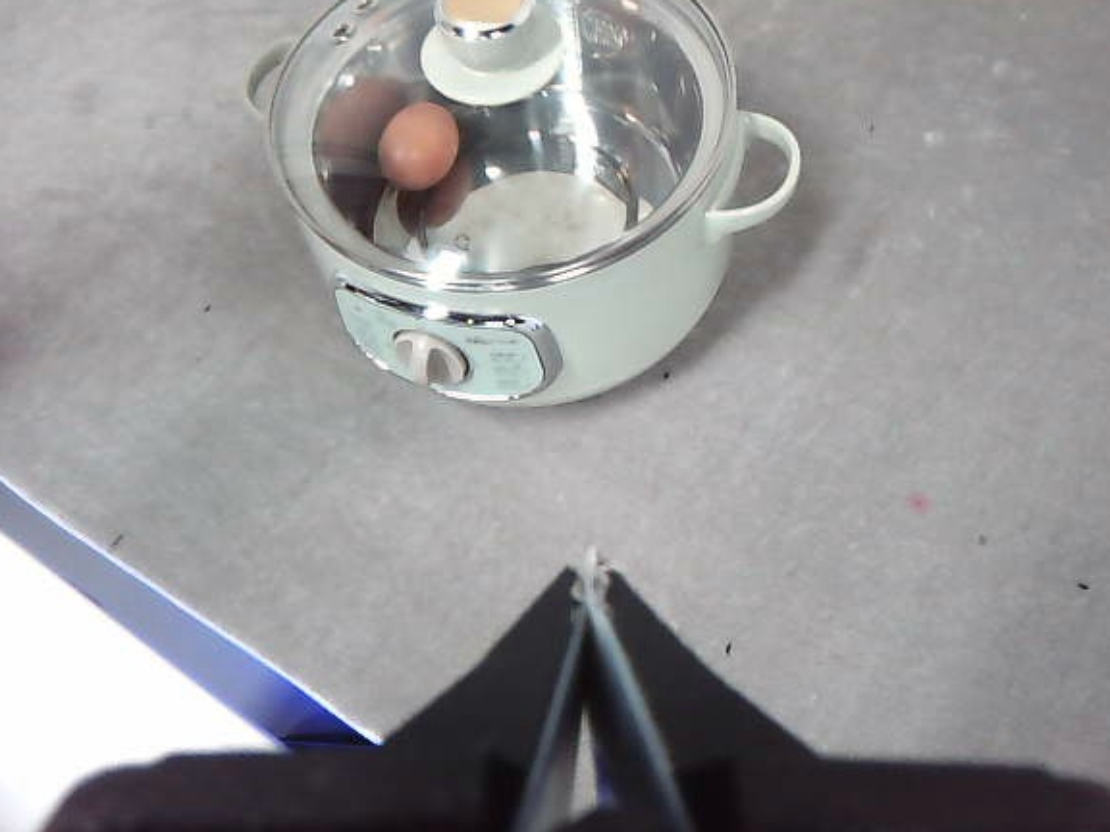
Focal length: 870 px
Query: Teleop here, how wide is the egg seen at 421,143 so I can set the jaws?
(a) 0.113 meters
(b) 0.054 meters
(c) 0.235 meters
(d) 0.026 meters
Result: (b) 0.054 meters
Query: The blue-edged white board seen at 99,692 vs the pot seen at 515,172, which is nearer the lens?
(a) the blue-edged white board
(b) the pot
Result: (a) the blue-edged white board
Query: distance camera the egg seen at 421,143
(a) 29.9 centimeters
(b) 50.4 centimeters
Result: (b) 50.4 centimeters
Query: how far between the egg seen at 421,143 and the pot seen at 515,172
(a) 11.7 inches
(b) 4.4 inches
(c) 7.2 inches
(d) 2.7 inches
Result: (d) 2.7 inches
